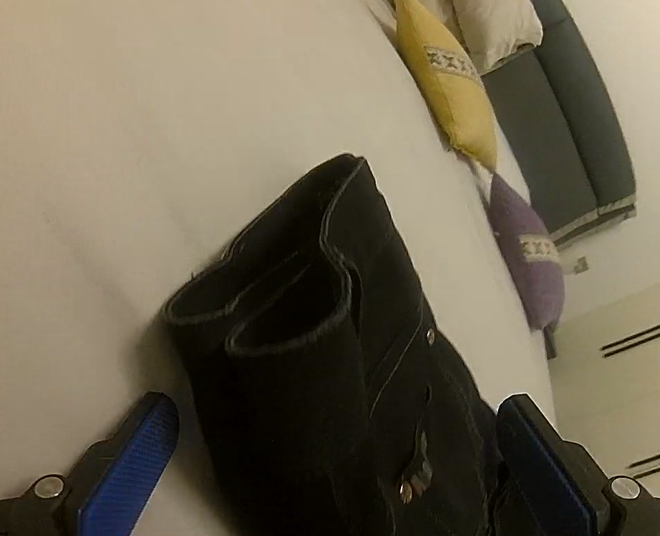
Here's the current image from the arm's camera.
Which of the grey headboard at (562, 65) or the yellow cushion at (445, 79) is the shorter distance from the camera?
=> the yellow cushion
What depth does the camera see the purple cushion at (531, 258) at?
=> 1.06 m
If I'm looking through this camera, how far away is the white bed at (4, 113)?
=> 0.10 m
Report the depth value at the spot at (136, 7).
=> 0.17 m
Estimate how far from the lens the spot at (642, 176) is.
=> 1.87 m
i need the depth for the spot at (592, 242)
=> 2.15 m
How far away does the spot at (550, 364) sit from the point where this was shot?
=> 2.20 m
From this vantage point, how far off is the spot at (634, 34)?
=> 1.54 m
